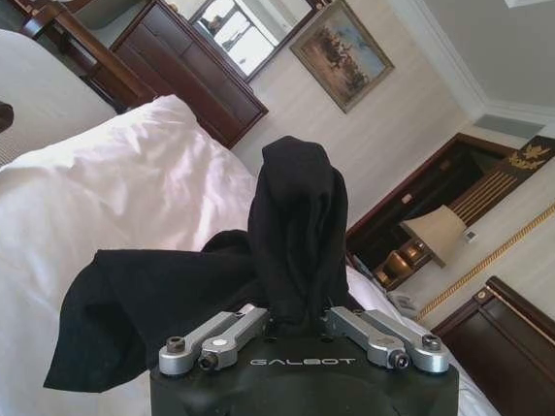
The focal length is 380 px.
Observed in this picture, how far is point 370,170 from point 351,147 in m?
0.31

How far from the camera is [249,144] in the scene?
3627 millimetres

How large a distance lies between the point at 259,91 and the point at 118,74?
6.853 feet

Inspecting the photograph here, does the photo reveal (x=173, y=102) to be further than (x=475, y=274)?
No

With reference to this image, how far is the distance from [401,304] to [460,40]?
2.38 metres

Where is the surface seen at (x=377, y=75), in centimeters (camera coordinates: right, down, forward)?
(92.0, -122.0, 355.4)

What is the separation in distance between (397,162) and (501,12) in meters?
1.54

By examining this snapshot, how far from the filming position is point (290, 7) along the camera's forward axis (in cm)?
322.4

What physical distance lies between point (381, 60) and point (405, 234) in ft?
5.63

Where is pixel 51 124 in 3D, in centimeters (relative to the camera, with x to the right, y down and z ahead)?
(-58.4, -21.6, 97.8)

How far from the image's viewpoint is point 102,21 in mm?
2894

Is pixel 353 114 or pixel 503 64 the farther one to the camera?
pixel 353 114

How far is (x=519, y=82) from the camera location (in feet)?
10.33

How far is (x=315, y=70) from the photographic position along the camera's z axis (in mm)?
3462

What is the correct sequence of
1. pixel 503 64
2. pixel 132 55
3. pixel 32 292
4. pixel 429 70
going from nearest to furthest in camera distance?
pixel 32 292
pixel 132 55
pixel 503 64
pixel 429 70

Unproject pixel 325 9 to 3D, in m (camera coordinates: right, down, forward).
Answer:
(0.406, -1.692, 3.287)

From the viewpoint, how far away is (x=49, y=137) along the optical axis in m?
0.92

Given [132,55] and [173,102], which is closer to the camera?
[173,102]

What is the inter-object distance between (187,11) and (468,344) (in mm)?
3160

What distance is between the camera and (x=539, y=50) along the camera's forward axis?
8.836 ft

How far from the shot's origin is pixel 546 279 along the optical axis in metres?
2.20

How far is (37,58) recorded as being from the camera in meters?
1.22

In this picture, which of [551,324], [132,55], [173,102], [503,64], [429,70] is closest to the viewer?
[173,102]
